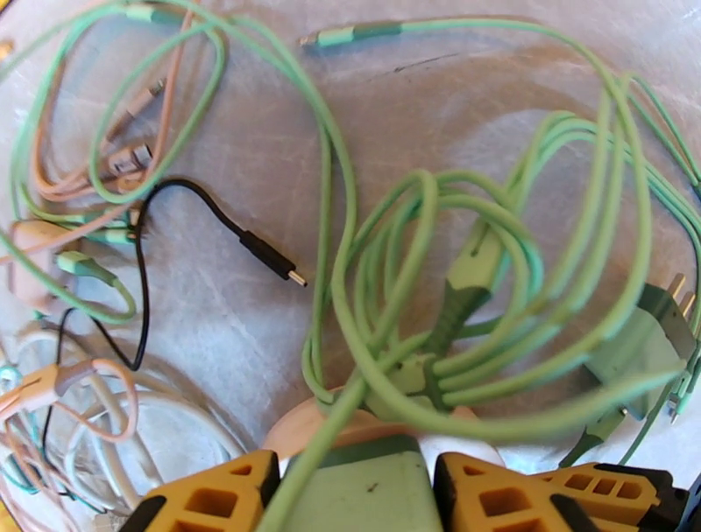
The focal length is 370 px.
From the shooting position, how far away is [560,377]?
13.3cm

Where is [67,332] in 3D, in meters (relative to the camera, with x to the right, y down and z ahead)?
(-0.159, 0.030, 0.155)

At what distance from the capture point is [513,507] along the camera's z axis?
67 mm

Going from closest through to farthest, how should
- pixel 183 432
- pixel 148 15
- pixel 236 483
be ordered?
pixel 236 483
pixel 148 15
pixel 183 432

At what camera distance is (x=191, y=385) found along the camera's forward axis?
15.0 centimetres

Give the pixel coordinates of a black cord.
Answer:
[263,249]

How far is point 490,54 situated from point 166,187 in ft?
0.466

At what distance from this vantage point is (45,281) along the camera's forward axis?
123 millimetres

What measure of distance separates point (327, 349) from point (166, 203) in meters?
0.090

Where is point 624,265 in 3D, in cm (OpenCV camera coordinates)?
(11.5, -0.6, 12.3)

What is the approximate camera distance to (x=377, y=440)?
0.325 ft

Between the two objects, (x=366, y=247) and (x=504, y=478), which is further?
(x=366, y=247)

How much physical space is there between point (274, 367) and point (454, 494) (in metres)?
0.093

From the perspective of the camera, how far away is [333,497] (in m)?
0.075

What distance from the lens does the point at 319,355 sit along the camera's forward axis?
14.0 centimetres

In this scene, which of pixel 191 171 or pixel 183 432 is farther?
pixel 183 432

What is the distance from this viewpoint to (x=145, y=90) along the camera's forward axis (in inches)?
4.90

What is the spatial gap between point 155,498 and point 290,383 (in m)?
0.088
